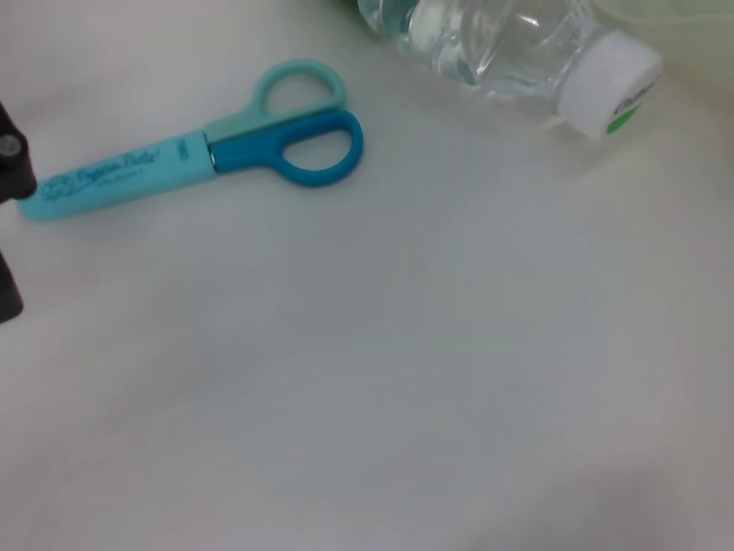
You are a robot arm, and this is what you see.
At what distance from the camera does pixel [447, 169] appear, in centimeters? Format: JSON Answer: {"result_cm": 25.3}
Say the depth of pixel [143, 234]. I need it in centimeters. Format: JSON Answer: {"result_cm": 24.6}
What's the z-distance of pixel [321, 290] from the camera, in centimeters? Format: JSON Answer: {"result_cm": 23.4}
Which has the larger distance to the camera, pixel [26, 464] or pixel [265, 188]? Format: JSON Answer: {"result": "pixel [265, 188]"}
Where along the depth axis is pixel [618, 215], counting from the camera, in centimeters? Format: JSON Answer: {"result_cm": 24.2}
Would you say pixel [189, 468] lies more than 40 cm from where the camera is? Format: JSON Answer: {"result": false}
